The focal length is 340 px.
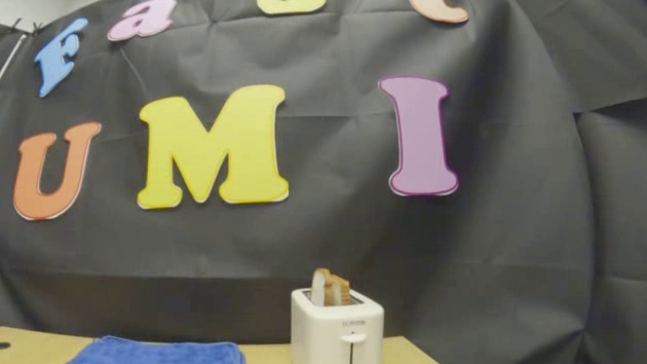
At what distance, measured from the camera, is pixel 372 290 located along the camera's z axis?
25.94 inches

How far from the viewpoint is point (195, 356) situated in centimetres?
51.4

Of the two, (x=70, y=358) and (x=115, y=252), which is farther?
(x=115, y=252)

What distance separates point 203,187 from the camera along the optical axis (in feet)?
2.308

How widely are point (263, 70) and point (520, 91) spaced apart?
24.71 inches

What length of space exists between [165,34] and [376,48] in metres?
0.621

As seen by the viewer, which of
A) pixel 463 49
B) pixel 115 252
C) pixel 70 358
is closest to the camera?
pixel 70 358

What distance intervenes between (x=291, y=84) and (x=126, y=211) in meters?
0.519

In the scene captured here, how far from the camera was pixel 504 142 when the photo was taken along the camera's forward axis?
2.141 ft

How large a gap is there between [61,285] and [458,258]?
962mm

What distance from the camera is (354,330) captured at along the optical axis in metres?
0.414

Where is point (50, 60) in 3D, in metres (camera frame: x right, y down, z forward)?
(-0.976, -0.640, 0.874)

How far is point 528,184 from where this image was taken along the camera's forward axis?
620 mm

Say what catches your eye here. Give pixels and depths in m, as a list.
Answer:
- folded blue cloth (157, 362): 0.467 m
- white toaster (337, 357): 0.406 m

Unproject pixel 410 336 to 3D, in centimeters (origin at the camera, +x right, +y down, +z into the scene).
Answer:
(20.8, 37.6, 64.6)

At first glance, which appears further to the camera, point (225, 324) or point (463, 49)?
point (463, 49)

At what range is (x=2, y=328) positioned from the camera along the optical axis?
0.538m

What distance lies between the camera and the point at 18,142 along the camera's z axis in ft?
2.440
